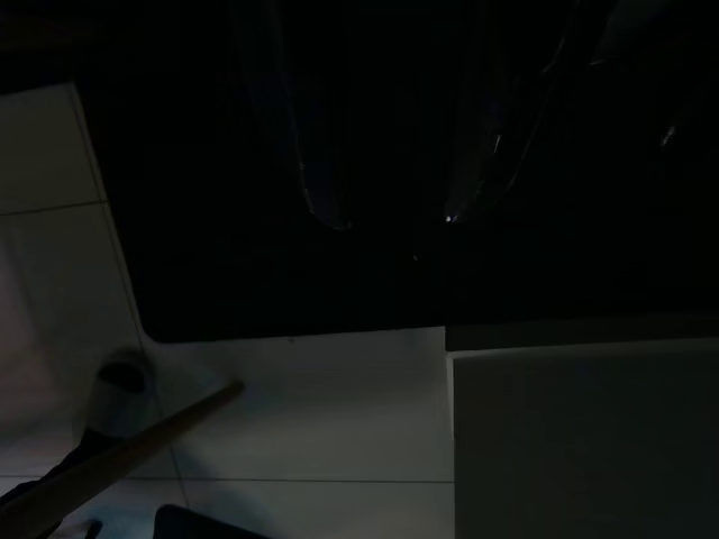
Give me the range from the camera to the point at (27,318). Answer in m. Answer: 0.792 m.
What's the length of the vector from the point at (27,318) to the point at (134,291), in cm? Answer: It's about 23.5 cm.
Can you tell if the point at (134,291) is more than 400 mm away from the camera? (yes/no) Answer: Yes
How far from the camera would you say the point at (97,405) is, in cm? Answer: The depth is 74.1 cm.
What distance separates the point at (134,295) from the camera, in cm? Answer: The point at (134,295) sits about 73.9 cm away.
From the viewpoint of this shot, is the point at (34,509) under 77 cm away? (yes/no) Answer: Yes
